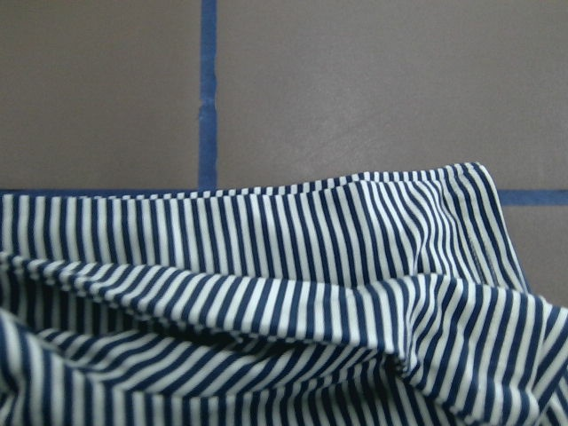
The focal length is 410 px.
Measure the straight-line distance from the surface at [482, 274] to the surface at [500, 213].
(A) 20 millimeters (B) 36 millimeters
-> (B) 36 millimeters
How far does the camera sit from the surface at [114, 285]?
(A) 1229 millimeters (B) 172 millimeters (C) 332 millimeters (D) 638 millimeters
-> (B) 172 millimeters
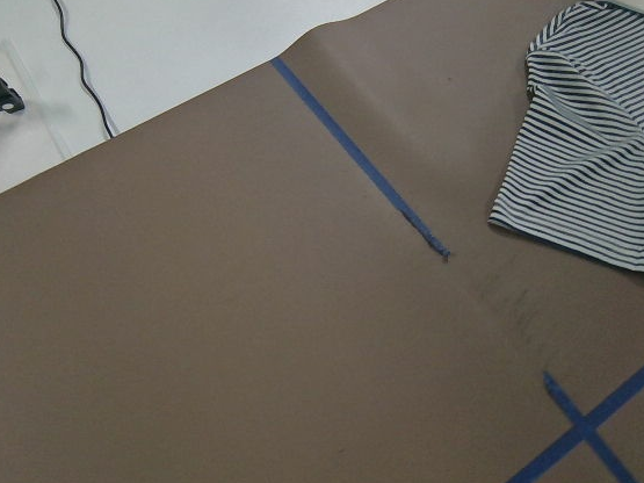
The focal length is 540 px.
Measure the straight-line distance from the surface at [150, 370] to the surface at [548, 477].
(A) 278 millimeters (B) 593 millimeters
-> (A) 278 millimeters
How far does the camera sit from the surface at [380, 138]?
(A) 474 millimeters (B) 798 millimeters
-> (A) 474 millimeters
